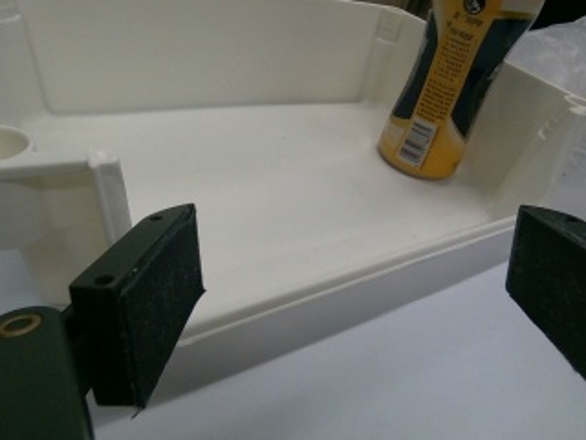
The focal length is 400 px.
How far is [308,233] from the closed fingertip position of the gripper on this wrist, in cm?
10.4

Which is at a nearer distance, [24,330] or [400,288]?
[24,330]

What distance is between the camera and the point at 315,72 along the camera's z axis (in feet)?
1.08

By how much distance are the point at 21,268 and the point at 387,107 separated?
0.30 metres

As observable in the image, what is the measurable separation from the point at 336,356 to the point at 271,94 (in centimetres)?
22.5

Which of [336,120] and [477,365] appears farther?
[336,120]

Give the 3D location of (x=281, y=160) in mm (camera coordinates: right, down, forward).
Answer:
(-7, -39, 265)

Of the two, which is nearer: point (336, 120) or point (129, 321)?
point (129, 321)

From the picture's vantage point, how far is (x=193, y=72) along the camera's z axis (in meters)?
0.28

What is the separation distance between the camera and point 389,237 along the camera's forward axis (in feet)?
0.73

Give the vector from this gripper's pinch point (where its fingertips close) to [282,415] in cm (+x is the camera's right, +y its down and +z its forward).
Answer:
(-2.0, 6.7, 2.9)

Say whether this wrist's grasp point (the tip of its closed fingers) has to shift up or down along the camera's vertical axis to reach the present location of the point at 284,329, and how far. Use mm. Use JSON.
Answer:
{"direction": "down", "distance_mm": 44}

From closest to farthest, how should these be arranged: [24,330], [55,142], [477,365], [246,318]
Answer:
[24,330] < [246,318] < [477,365] < [55,142]

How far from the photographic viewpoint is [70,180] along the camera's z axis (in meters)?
0.10

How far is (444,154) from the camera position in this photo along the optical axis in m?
0.27

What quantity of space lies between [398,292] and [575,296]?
11.7 centimetres

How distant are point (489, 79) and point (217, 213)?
0.18 m

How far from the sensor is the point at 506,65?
25.9 cm

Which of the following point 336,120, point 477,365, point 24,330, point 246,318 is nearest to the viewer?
point 24,330

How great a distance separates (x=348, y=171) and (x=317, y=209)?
2.03 inches

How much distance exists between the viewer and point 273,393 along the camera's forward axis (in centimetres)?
14.6

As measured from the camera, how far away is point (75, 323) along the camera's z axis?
6.9 cm

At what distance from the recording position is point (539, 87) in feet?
0.80

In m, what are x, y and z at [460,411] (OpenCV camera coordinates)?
(0.066, 0.075, 0.152)

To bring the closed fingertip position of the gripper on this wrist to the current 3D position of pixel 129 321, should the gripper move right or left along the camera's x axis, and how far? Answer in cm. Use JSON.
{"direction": "left", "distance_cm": 4.3}

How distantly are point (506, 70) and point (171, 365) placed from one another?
268 millimetres

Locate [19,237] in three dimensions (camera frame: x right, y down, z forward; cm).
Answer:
(-6.7, 0.4, 10.1)
